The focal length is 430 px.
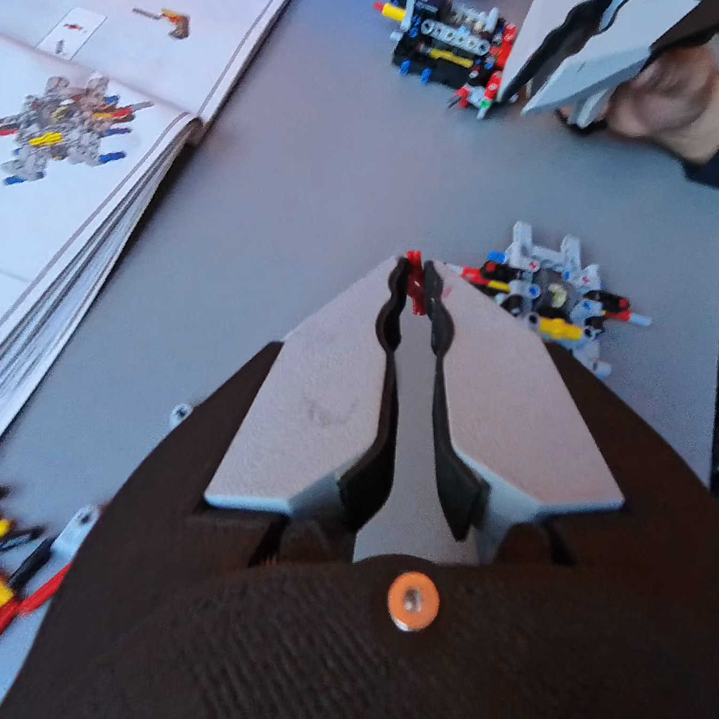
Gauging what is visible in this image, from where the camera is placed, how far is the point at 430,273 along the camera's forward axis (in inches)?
4.62

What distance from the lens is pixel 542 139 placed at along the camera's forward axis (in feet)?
0.934

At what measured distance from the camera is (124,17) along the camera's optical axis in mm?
255

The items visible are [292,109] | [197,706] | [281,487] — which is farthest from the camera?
[292,109]

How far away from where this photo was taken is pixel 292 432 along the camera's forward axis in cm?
7.9

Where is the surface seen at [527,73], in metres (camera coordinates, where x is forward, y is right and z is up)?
(0.177, 0.079, 0.136)

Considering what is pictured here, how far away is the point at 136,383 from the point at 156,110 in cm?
14.2

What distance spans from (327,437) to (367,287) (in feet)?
0.160

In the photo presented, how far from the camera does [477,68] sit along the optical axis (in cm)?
26.2

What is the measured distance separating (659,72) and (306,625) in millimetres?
285

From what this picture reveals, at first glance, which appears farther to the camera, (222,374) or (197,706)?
(222,374)

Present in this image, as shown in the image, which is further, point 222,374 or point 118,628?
point 222,374

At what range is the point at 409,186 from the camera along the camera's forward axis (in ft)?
0.829

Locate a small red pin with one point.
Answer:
(415, 284)

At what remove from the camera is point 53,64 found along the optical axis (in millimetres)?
220

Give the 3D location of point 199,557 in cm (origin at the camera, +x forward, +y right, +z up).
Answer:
(6.5, -2.1, -2.6)

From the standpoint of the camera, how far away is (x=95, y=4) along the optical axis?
256mm

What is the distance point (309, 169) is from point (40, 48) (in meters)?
0.156
